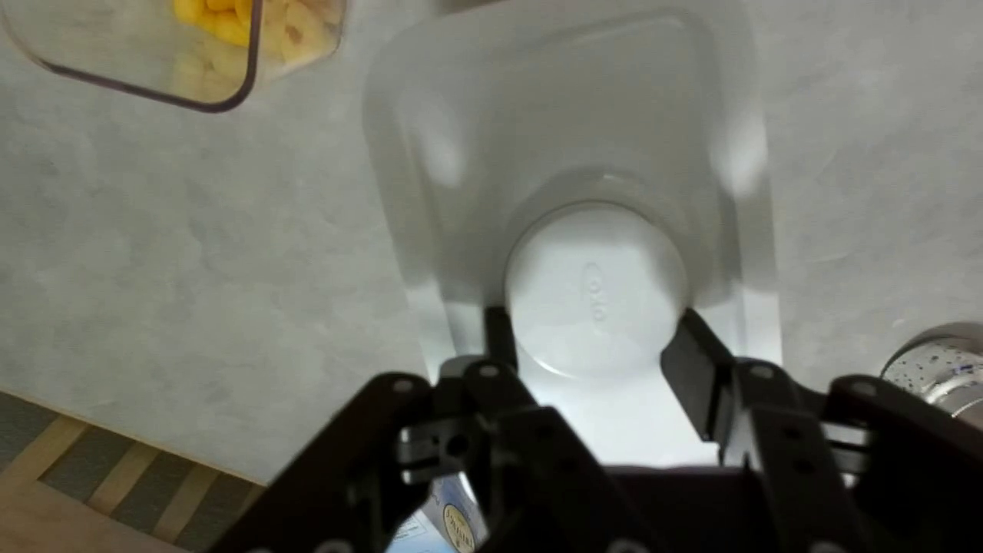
Width across the round button, please. Use centimeters. Just the number.
5.0
How far does the round button at column 595, row 273 sit from the container at column 186, row 52 in centimeters? Just the number.
27.2
